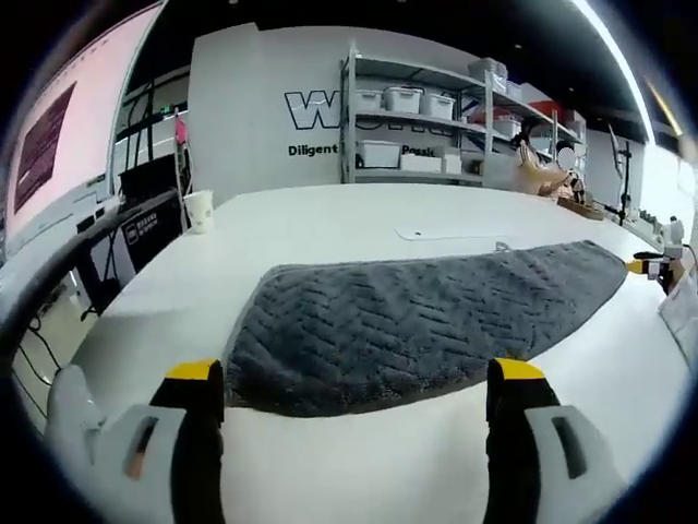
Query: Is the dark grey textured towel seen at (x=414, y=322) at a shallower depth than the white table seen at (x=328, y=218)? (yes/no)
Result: yes
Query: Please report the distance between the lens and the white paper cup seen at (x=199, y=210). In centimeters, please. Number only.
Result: 39.4
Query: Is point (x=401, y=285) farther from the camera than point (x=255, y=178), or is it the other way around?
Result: point (x=255, y=178)
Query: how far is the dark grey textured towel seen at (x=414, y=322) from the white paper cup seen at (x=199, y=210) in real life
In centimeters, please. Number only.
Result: 45.8
